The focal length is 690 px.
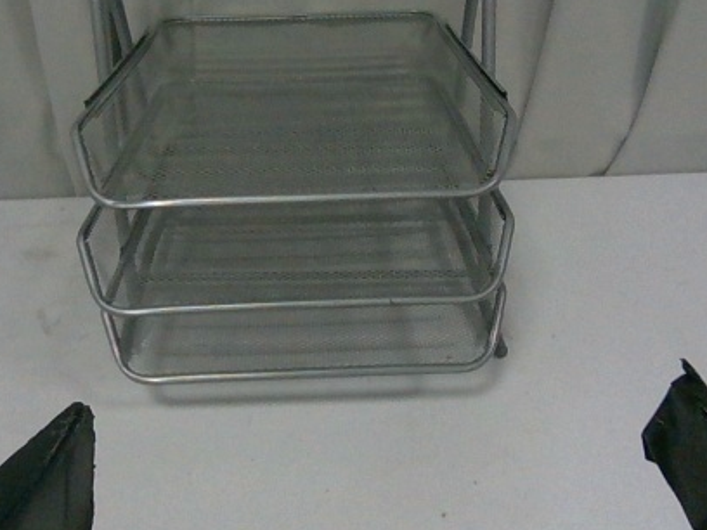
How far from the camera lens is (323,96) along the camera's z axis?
69.5 centimetres

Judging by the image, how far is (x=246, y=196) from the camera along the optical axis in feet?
1.268

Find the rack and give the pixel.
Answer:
(297, 191)

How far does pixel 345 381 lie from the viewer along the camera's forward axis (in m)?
0.498

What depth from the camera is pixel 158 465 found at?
42.5 centimetres

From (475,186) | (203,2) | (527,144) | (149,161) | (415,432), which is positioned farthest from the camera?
(527,144)

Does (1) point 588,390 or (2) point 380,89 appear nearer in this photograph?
(1) point 588,390

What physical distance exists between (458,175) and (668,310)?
0.777ft

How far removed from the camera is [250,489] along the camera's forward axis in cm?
41.2

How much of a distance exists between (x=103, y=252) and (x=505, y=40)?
44.4 cm

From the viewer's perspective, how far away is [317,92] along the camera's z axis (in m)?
0.693

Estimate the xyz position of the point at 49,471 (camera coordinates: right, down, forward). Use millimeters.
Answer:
(-36, 25, 80)

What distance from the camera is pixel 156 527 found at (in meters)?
0.387

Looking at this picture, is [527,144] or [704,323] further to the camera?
[527,144]

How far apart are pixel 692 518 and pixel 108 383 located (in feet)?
1.478

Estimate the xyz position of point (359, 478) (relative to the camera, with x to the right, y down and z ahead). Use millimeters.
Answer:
(3, 129, 422)

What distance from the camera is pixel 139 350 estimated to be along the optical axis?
0.517m

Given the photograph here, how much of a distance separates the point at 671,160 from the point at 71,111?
0.629m
